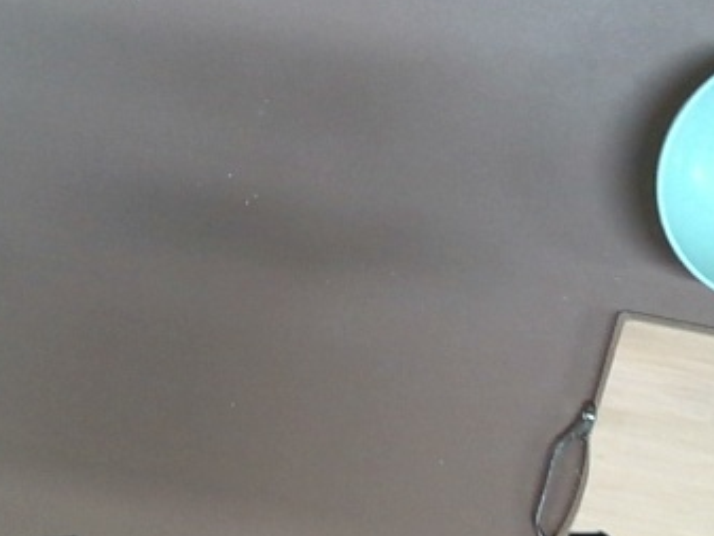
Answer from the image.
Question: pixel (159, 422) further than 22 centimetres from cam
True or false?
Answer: true

